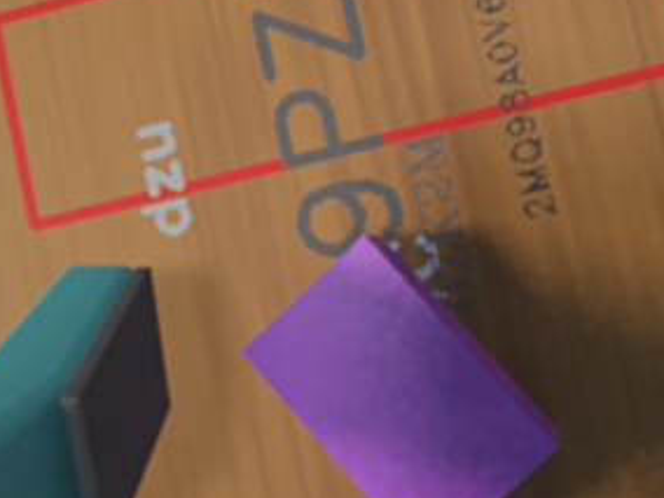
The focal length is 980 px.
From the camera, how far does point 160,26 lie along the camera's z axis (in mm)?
143

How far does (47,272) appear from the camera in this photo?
0.148 metres

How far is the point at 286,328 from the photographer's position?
0.128 m

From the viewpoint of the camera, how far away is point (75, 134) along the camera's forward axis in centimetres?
14.6

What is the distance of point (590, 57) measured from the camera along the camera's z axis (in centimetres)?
13.0

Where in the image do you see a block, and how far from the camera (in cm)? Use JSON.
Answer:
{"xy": [403, 396], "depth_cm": 12.4}

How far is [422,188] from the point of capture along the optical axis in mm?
135
